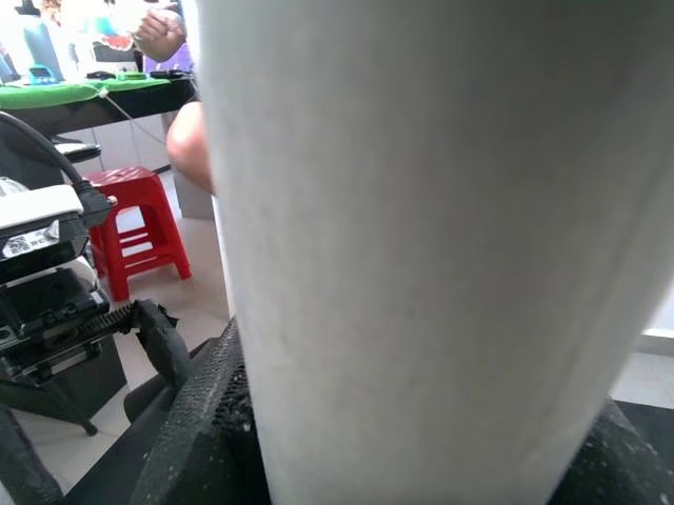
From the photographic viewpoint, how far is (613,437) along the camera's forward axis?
63 mm

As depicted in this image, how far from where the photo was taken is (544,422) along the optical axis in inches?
2.18

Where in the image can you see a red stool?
(136, 226)

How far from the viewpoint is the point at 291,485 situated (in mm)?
62

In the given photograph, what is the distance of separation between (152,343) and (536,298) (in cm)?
26.3

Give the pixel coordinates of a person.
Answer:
(173, 37)

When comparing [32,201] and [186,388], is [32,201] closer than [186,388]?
No

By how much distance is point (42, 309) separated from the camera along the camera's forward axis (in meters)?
0.232

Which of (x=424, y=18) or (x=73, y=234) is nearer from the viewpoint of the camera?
(x=424, y=18)

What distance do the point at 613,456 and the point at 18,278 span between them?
27.0 cm

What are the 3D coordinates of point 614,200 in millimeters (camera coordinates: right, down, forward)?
(27, -5, 42)

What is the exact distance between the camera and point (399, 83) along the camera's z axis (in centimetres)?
3.9

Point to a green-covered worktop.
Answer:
(95, 93)

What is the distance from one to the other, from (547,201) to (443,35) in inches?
0.73

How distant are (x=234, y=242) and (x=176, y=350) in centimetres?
22.7

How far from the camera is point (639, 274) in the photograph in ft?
0.154

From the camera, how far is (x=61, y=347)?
9.93 inches

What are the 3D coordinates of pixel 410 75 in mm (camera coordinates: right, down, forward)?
(7, -16, 39)

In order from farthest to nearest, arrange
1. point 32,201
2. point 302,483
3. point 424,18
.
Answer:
1. point 32,201
2. point 302,483
3. point 424,18

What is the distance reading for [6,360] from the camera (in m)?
0.231
